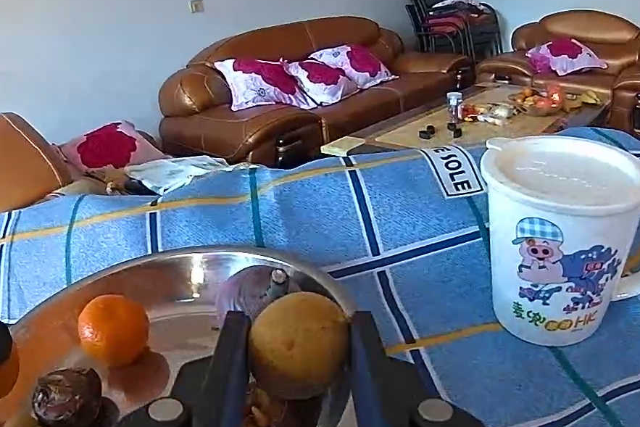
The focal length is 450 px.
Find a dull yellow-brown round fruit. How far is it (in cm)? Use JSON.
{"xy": [299, 346], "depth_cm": 10.4}
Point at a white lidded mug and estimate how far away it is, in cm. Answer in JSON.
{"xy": [570, 241], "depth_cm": 17.9}
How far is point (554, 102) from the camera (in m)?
1.579
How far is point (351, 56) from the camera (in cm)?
287.9
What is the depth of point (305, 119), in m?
2.210
